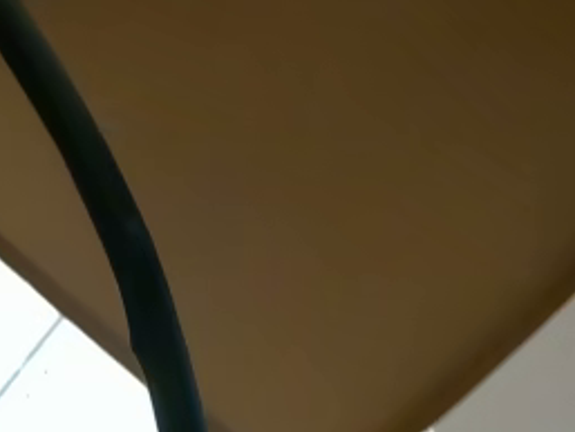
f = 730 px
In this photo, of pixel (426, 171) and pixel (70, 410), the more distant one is pixel (70, 410).
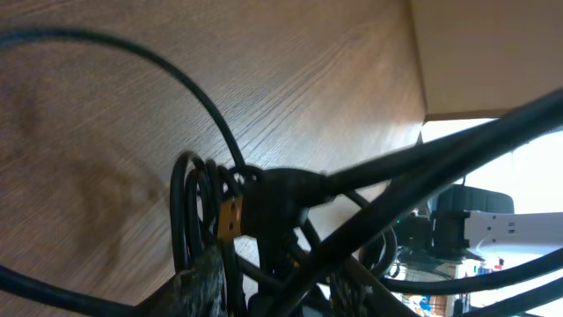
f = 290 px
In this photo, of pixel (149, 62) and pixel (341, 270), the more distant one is pixel (149, 62).
